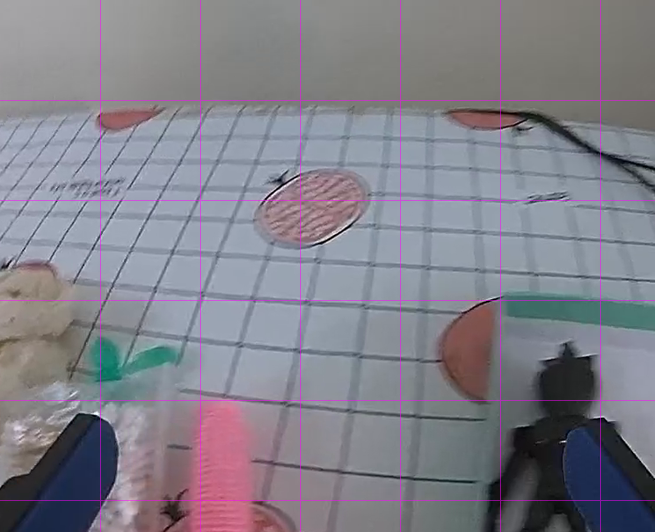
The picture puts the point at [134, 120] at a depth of 42 cm.
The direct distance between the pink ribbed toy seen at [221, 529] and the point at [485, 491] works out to 10 cm.
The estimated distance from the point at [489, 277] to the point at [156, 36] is 38 cm.
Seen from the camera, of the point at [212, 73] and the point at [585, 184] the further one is the point at [212, 73].
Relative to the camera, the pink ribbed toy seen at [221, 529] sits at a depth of 17 cm.
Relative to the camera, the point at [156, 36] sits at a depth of 46 cm.
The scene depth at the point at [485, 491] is 19 cm.
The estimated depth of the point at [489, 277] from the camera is 27 cm.
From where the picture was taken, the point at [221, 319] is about 27 cm away.
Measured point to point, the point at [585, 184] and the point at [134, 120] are 35 cm apart.
